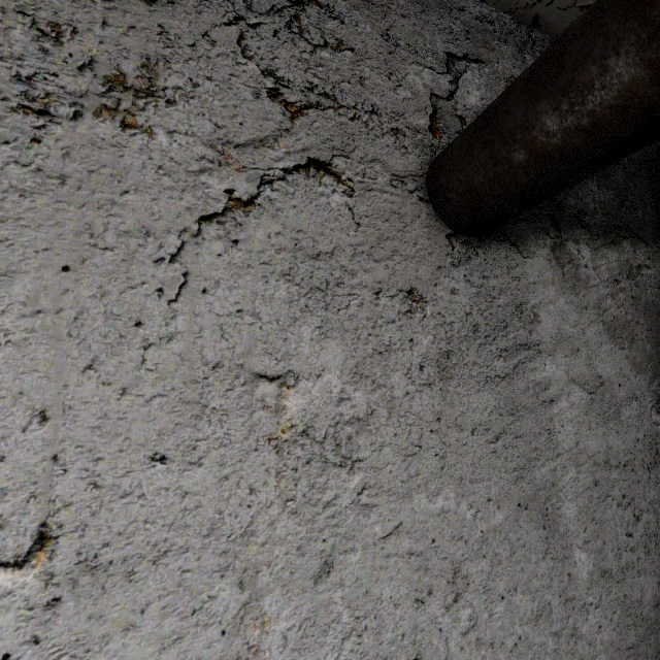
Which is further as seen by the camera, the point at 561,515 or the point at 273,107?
the point at 561,515

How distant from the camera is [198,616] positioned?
4.03ft

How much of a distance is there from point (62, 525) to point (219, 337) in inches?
32.6

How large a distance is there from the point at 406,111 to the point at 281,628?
277 centimetres

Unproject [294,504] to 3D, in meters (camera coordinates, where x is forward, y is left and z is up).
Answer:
(1.42, 0.15, -0.75)

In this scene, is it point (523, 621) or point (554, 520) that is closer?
point (523, 621)

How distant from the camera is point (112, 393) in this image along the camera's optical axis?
1.25 metres

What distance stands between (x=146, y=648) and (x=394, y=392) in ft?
4.50

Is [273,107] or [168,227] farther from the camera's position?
[273,107]

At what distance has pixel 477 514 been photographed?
1.76 metres

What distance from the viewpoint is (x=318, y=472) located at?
1486 mm

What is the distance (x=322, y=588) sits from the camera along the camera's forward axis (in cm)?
141

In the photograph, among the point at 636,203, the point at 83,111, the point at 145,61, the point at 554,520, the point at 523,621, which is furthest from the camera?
the point at 636,203

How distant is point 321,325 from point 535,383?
1.47 metres

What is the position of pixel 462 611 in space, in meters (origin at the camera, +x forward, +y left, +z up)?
(1.63, -0.65, -1.39)

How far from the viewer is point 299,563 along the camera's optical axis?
4.57ft

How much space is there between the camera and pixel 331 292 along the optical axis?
1668mm

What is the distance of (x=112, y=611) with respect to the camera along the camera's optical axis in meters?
1.14

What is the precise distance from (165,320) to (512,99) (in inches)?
71.2

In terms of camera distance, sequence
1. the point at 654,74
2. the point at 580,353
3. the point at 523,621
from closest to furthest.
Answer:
1. the point at 654,74
2. the point at 523,621
3. the point at 580,353

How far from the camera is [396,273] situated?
6.03ft

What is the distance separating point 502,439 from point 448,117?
210cm

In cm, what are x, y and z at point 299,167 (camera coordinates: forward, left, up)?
(172, 16, 85)
